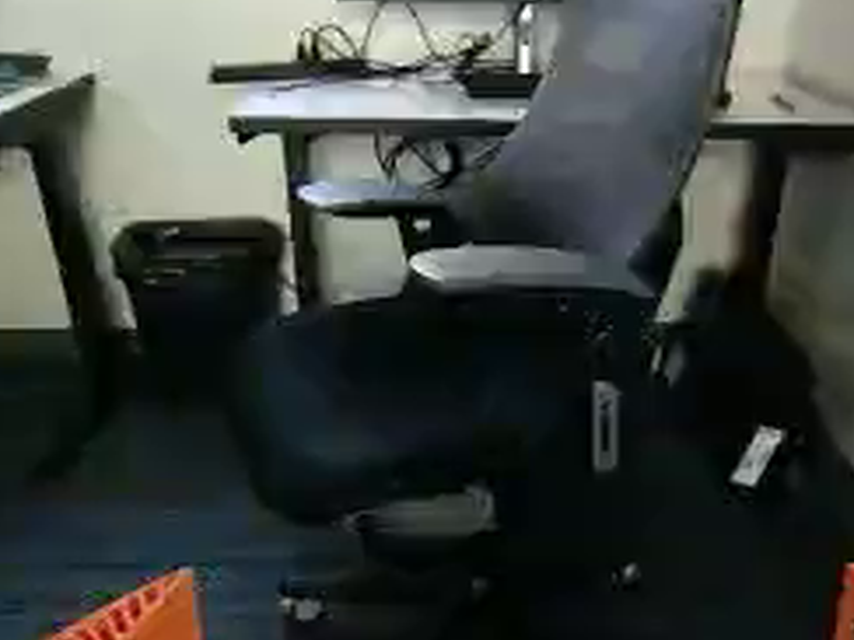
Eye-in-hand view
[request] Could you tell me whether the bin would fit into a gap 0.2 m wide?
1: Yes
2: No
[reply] 2
